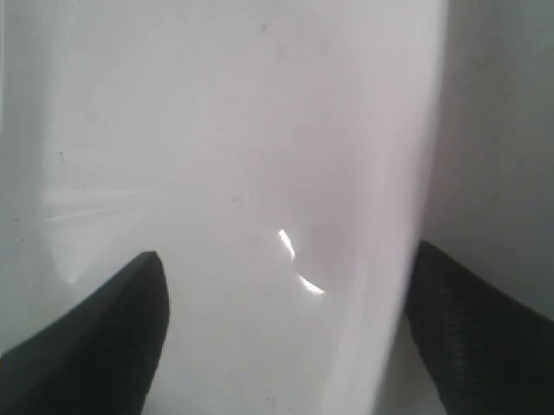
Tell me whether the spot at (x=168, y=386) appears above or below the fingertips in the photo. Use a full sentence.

The spot at (x=168, y=386) appears below the fingertips in the photo.

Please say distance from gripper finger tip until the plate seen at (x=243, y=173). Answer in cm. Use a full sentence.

The straight-line distance between the gripper tips and the plate seen at (x=243, y=173) is 5.4cm.

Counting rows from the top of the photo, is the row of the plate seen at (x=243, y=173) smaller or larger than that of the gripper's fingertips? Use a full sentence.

The row number is smaller for the plate seen at (x=243, y=173).

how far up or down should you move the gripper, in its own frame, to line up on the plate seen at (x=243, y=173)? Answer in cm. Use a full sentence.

The up/down offset of the plate seen at (x=243, y=173) from the tool axis, in gripper coordinates, is 2.2cm up.

